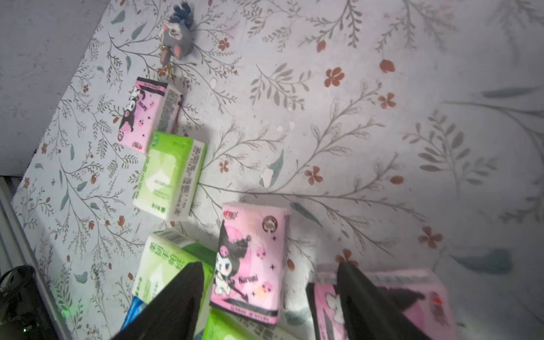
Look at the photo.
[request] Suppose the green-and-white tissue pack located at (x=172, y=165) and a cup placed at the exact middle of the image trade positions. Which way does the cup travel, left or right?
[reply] left
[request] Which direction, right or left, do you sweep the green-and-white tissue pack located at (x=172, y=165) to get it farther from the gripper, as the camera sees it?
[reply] left
